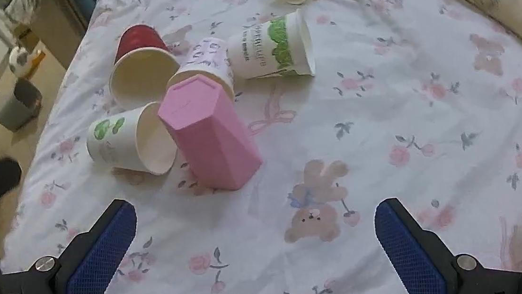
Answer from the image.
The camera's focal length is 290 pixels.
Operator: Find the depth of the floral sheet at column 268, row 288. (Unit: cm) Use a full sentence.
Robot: The camera sees the floral sheet at column 268, row 288 at a depth of 19.7 cm.
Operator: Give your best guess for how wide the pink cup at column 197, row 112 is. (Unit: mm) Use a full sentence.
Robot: Measured across, the pink cup at column 197, row 112 comes to 54 mm.
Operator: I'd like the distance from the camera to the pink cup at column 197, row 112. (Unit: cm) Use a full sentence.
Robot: The distance between the lens and the pink cup at column 197, row 112 is 20.6 cm.
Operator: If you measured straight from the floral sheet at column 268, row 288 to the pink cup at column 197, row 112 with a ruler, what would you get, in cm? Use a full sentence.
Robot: The Euclidean distance from the floral sheet at column 268, row 288 to the pink cup at column 197, row 112 measures 14.4 cm.
